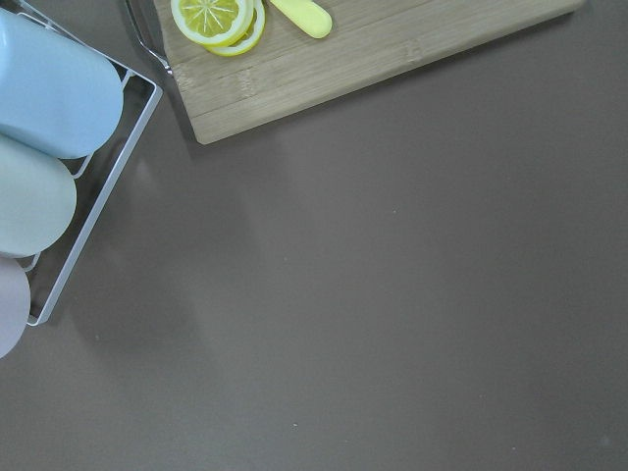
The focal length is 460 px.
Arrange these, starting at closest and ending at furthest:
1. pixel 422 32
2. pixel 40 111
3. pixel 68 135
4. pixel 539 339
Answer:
pixel 40 111 < pixel 68 135 < pixel 422 32 < pixel 539 339

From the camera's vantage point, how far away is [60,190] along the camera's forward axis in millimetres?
296

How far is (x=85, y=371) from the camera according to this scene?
0.396 metres

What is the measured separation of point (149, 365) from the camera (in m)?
0.394

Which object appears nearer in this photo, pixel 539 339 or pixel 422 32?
pixel 422 32

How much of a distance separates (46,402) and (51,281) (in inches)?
4.27

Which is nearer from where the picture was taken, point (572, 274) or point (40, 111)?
point (40, 111)

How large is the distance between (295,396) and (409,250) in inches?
6.25

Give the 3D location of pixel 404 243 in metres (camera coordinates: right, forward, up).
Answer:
(0.076, 0.384, -0.005)

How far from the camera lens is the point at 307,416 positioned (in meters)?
0.393

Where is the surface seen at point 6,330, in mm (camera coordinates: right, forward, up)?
(-196, 289, -59)

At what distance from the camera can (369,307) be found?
0.387 meters

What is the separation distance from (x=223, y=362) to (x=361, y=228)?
0.165 metres

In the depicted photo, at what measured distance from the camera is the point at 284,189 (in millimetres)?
384

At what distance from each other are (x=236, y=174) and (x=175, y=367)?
0.175 meters

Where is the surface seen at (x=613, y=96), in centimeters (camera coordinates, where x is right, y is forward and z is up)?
(24.7, 37.5, 11.7)

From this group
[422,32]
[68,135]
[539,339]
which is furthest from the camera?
[539,339]

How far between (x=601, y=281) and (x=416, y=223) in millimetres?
162

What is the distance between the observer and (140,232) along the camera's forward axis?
389 millimetres

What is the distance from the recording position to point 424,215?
0.383m

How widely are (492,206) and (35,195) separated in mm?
335

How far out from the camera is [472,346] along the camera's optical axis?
0.387m
